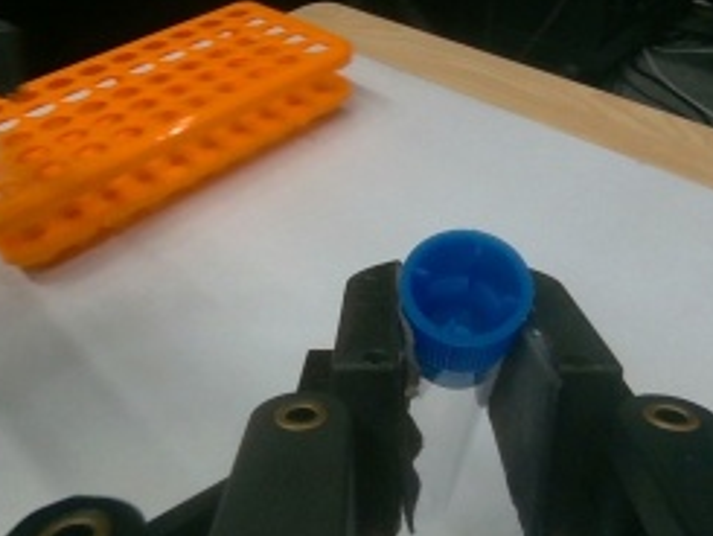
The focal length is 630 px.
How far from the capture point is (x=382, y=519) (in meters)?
0.080

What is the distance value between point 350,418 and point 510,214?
0.962ft

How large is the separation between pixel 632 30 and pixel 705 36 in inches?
12.65

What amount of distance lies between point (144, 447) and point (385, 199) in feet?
0.612

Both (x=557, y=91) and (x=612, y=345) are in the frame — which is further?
(x=557, y=91)

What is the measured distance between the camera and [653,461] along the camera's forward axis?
60 millimetres

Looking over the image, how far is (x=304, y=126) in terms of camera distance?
0.429 m

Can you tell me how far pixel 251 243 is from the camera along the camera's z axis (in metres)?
0.348

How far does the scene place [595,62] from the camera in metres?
1.568

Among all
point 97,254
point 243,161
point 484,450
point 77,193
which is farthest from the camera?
point 243,161

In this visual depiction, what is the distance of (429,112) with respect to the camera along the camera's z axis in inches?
16.98

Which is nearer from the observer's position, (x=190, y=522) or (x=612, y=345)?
(x=190, y=522)

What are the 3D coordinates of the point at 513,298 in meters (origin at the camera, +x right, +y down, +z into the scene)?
(0.022, 0.004, 0.088)

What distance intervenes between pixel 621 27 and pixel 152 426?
1724 millimetres

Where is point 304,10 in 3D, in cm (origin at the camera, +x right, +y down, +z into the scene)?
(-5.1, -25.4, 63.1)

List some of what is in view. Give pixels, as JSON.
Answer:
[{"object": "clear test tube", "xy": [455, 418]}]

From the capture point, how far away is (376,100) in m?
0.448

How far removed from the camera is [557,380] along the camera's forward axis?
0.073 meters
